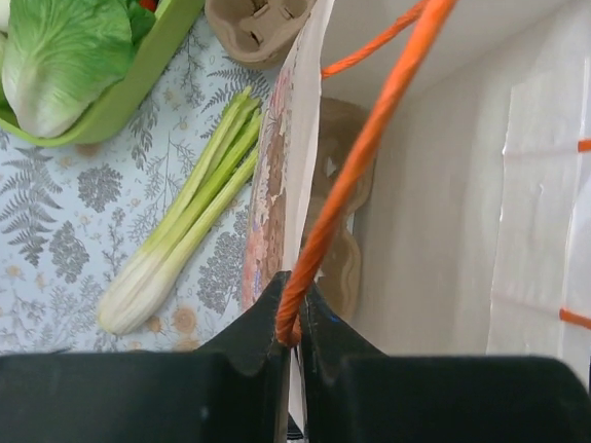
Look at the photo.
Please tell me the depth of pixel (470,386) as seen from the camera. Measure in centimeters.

Maybe 3 centimeters.

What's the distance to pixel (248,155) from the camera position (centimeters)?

Estimated at 45 centimeters.

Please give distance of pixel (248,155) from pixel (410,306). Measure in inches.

10 inches

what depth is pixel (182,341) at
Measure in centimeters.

The depth is 45 centimeters.

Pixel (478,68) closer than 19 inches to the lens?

yes

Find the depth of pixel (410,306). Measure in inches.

The camera is 11 inches from pixel (410,306).

